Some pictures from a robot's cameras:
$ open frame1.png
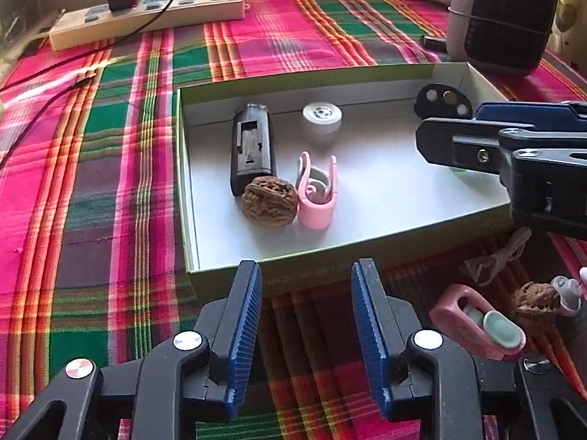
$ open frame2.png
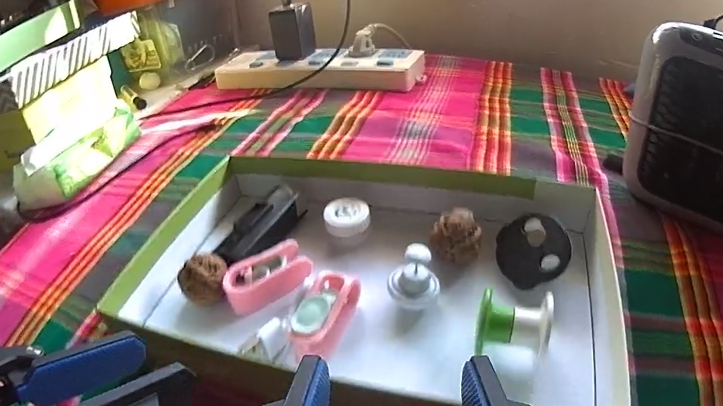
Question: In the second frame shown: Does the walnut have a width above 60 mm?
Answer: No

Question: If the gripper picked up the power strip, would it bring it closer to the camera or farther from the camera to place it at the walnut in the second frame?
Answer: Closer

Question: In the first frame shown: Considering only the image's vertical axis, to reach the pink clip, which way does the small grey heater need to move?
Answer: Down

